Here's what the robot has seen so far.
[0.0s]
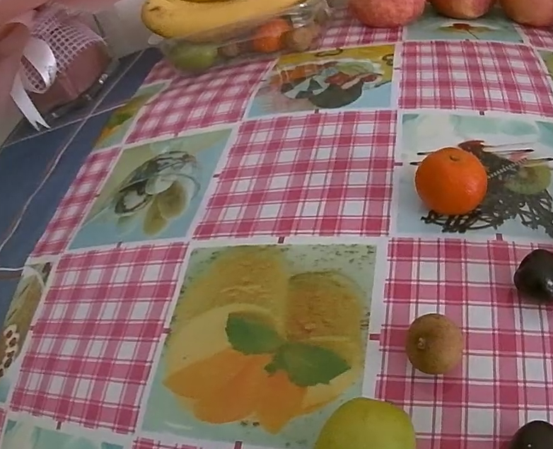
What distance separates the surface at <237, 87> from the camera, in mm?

I'd say 397mm.

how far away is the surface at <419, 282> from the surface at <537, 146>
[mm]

It's about 143mm.

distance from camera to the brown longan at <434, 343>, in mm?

Around 165mm.

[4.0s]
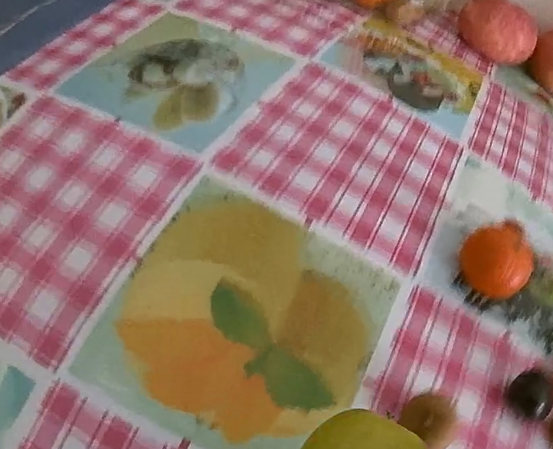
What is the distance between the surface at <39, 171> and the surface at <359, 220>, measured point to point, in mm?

Best guess: 173mm.

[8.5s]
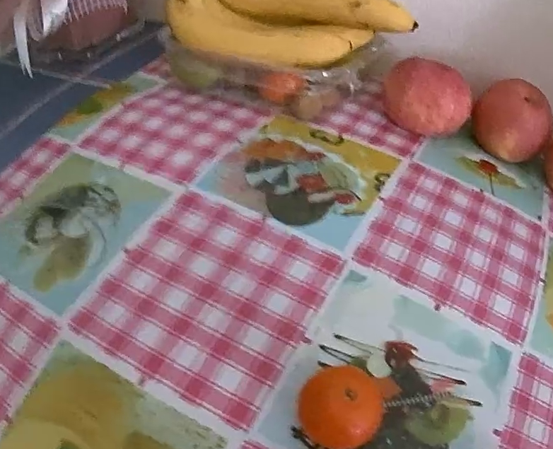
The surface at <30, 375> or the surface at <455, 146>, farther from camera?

The surface at <455, 146> lies farther out.

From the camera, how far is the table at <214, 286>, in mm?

Looks like 251mm.

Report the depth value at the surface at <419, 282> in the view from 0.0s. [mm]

212mm, roughly.

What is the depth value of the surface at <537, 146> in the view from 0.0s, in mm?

Close to 257mm.

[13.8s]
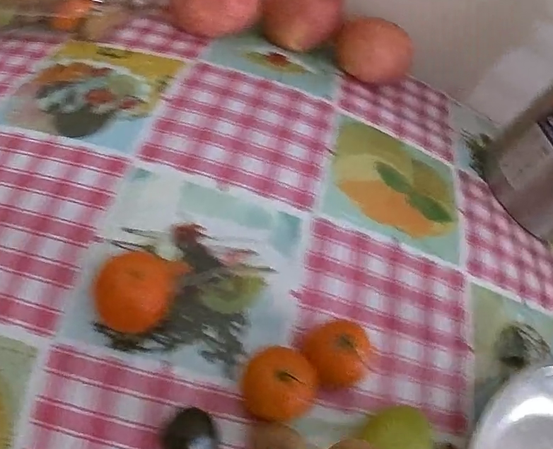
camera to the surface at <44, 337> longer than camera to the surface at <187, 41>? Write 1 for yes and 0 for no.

0

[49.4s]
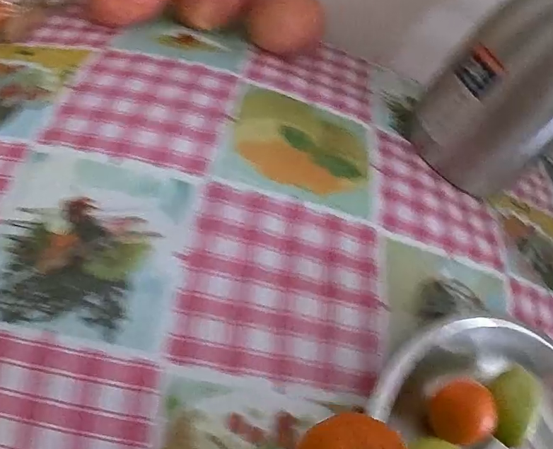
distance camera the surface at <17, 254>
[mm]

I'd say 213mm.

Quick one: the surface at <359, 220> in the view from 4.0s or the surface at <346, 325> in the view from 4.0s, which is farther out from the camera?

It's the surface at <359, 220> in the view from 4.0s.

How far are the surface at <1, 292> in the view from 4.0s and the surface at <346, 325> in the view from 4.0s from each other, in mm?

I get 162mm.

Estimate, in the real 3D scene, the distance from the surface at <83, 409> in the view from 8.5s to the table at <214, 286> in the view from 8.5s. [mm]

The distance is about 102mm.

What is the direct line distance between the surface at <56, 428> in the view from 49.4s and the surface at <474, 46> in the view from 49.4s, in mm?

My estimate is 389mm.

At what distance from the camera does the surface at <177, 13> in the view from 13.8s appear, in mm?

It's about 354mm away.

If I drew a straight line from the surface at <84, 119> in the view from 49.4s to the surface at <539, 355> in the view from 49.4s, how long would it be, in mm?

Estimated: 362mm.

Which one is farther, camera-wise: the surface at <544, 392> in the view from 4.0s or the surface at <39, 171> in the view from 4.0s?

The surface at <39, 171> in the view from 4.0s sits farther back.

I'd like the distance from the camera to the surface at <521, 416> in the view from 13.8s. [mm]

The surface at <521, 416> in the view from 13.8s sits about 241mm away.

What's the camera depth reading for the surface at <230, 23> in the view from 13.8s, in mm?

About 362mm.

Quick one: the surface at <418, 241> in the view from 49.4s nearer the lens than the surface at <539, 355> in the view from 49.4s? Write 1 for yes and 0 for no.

0

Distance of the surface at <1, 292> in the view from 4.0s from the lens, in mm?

The surface at <1, 292> in the view from 4.0s sits about 169mm away.

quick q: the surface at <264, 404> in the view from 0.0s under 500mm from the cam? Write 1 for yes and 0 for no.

1

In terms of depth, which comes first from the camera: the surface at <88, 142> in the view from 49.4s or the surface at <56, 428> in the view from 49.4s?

The surface at <56, 428> in the view from 49.4s sits closer.

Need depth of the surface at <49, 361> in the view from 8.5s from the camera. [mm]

It's 213mm away.

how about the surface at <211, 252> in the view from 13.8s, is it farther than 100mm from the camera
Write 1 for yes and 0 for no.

1

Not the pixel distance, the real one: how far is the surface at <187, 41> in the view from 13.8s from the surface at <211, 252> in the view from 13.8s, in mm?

About 225mm.

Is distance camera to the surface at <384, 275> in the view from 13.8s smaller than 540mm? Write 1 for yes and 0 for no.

1

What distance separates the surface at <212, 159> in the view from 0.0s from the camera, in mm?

It's roughly 335mm from the lens.

